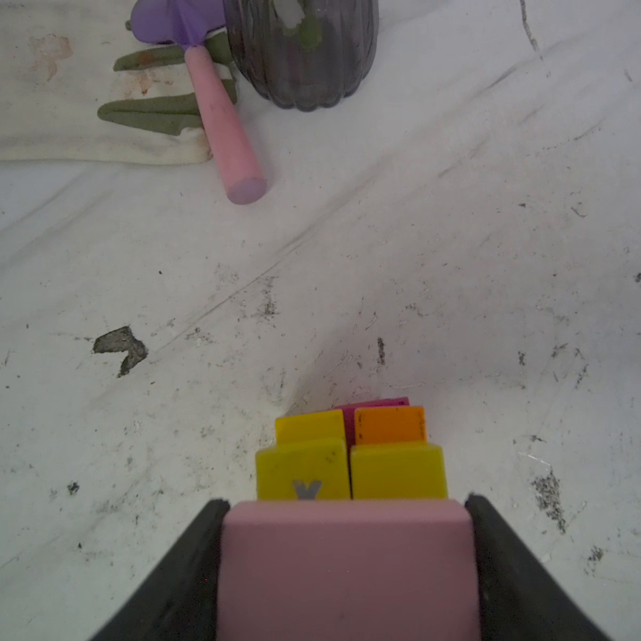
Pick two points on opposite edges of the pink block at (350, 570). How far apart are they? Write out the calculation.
True size: about 5.8 cm
Edges: (219, 570), (476, 570)
Size in the image = 476 - 219 = 257 px
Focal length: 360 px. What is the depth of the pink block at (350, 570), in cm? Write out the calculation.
Distance = focal length * true size / size in the image = 360 * 5.8 / 257 = 8.1 cm
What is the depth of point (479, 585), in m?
0.085
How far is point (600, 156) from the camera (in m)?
0.253
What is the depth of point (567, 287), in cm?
22.8
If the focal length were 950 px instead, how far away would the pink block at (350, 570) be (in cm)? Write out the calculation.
Distance = focal length * true size / size in the image = 950 * 5.8 / 257 = 21.4 cm
